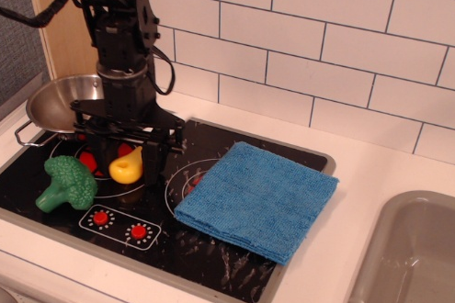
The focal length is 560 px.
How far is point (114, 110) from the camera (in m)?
0.457
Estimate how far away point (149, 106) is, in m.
0.478
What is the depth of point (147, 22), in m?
0.420
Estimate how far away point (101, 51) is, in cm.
42.4
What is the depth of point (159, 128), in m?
0.472
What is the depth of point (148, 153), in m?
0.472
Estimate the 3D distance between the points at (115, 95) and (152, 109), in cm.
3.8
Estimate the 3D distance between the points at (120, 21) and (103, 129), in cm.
10.0
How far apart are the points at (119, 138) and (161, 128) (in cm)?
3.9
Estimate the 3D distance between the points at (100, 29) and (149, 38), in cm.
3.8
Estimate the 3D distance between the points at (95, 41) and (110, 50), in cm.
1.8
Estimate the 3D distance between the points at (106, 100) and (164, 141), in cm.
5.9
